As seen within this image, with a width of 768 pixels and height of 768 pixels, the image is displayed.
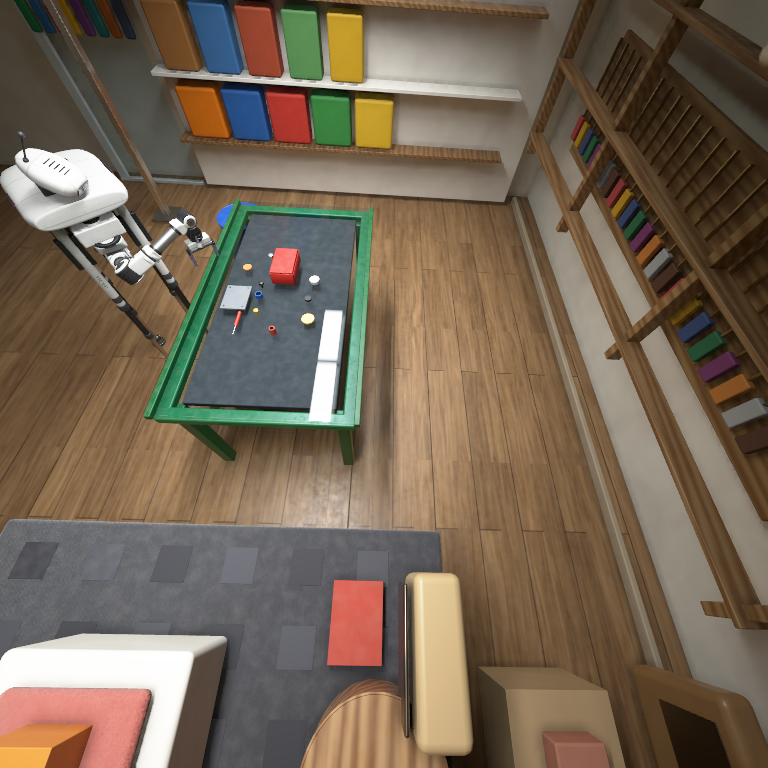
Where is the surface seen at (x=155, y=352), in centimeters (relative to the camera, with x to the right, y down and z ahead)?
(-184.6, -25.4, 264.4)

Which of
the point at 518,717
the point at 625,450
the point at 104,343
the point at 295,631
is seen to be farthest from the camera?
the point at 104,343

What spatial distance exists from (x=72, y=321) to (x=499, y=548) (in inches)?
147.96

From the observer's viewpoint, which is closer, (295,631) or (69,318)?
(295,631)

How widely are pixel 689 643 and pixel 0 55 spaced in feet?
22.86

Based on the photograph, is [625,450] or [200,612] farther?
[625,450]

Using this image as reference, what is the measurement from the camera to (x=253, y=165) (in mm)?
3565

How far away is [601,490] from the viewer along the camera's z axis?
7.201ft

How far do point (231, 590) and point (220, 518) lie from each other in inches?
38.87

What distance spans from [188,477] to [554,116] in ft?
15.27

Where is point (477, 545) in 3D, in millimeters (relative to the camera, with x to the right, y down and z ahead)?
(585, 1011, 2049)

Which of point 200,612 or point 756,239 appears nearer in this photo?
point 200,612

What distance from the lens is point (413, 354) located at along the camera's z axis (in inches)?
108.62

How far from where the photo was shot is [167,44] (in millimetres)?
2655

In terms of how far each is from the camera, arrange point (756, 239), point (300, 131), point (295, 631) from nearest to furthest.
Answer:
1. point (295, 631)
2. point (756, 239)
3. point (300, 131)

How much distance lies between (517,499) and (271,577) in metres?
1.65

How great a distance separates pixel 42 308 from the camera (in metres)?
2.81

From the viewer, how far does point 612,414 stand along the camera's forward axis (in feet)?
8.04

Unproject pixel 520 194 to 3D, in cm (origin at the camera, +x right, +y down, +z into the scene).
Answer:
(167.3, -232.3, 401.2)

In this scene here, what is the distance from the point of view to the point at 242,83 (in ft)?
9.73

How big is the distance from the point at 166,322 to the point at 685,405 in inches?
148.31

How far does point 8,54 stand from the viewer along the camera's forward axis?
300.9cm

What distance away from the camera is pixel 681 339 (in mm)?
1582
